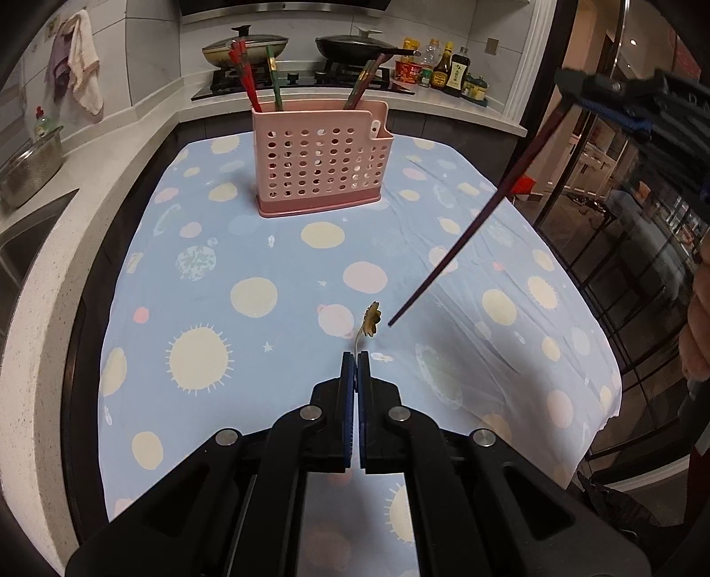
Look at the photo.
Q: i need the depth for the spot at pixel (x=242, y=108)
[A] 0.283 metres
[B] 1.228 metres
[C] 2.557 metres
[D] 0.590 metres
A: D
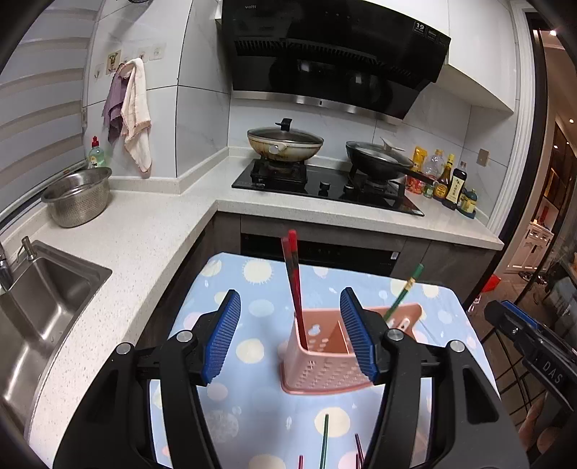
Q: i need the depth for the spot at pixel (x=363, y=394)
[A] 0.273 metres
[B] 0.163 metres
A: A
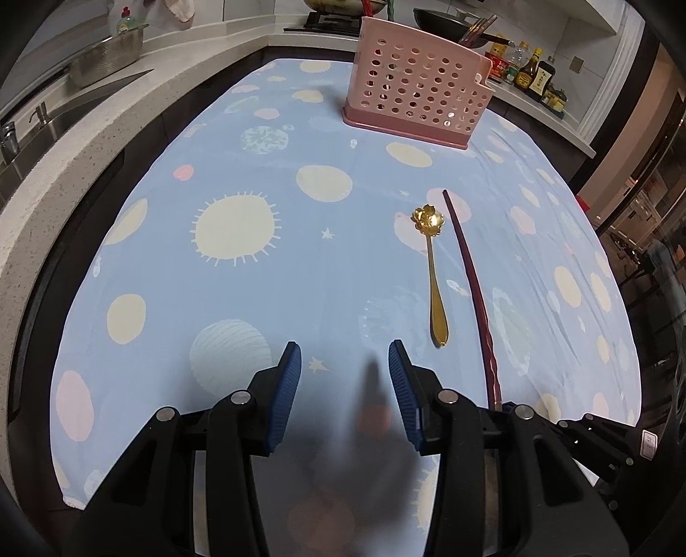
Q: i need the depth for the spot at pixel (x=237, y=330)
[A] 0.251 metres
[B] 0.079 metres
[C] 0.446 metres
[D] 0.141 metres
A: D
